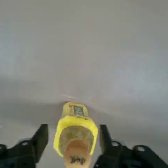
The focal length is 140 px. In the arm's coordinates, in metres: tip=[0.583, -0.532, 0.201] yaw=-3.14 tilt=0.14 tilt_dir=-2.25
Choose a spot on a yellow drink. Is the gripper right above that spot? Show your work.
Yellow drink: pixel (75, 127)
Going straight down, the gripper lands at: (74, 126)
Gap right in the image ≈ 0.002 m
Gap up in the image ≈ -0.001 m
Image right, in the arm's axes = (cos(yaw), sin(yaw)) = (cos(-3.14), sin(-3.14)) = (-1.000, -0.002)
Image up, in the arm's axes = (-sin(yaw), cos(yaw)) = (0.002, -1.000)
Move = gap right × image right + gap up × image up = 0.002 × (-1.000, -0.002) + (-0.001) × (0.002, -1.000) = (-0.002, 0.001) m
Goal = tip + move = (0.583, -0.532) + (-0.002, 0.001) = (0.581, -0.531) m
Distance to move = √((-0.002)² + 0.001²) = 0.002 m
Lined up (within 0.02 m)? 0.002 < 0.02, so yes
